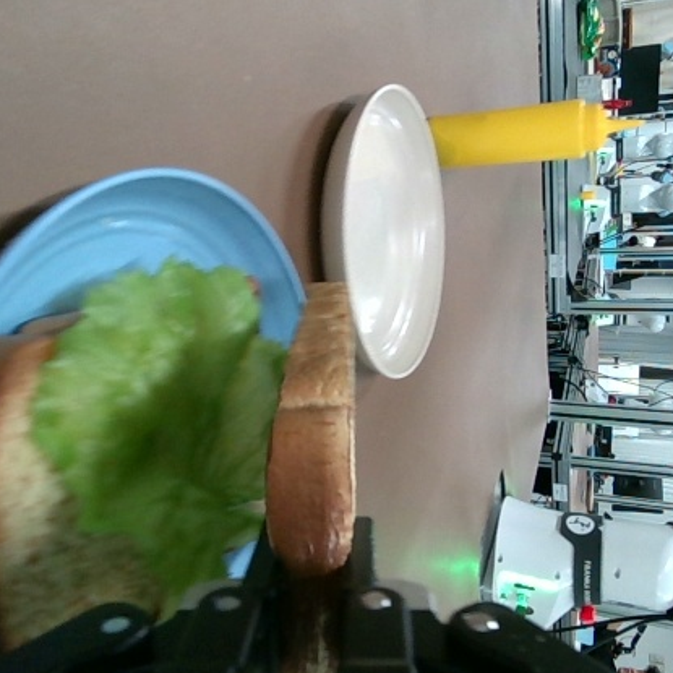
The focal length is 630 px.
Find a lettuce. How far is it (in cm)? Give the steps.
Location: (158, 393)
Edges: (134, 545), (177, 262)
Size in the image = sqrt((177 - 134)^2 + (545 - 262)^2) = 286 px
Real size: about 9.3 cm
Distance from the camera = focal length * real size / size in the image = 630 * 9.3 / 286 = 20.5 cm
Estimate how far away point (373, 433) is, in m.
0.475
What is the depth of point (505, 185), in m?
0.968
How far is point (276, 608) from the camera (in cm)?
12.5
